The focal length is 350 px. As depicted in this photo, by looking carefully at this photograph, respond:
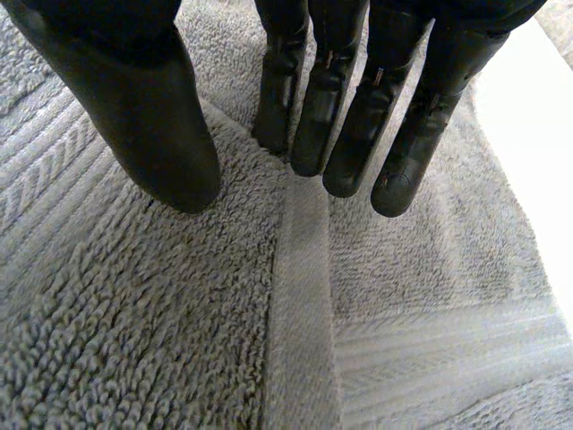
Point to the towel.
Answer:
(134, 313)

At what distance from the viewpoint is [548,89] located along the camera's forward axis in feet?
1.44

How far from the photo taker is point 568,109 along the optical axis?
42.9 centimetres
